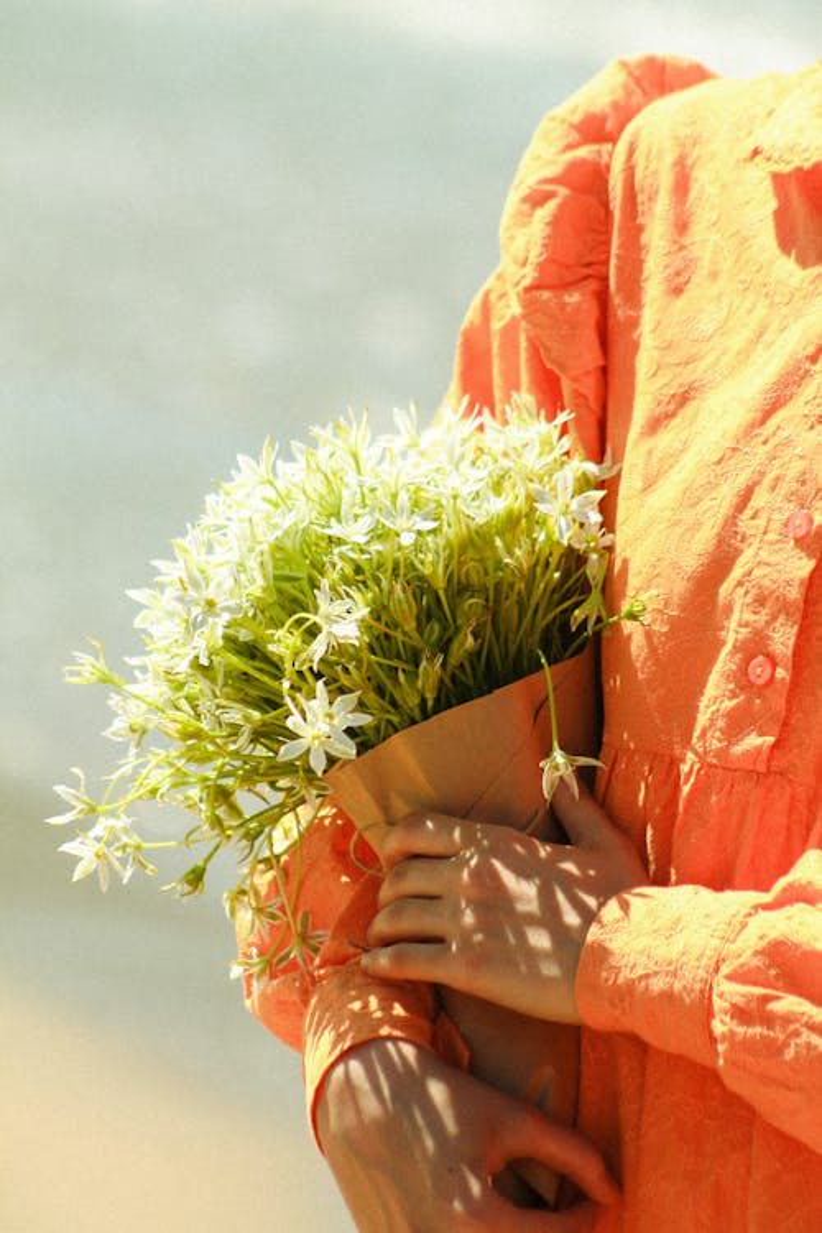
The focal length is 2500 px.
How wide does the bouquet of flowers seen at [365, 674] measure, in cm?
29.1 centimeters.
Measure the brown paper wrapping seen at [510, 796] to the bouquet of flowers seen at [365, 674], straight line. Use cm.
8.9 centimeters.
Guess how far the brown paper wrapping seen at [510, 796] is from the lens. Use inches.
45.2 inches.
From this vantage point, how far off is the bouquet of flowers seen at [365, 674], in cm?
112.9 centimeters.
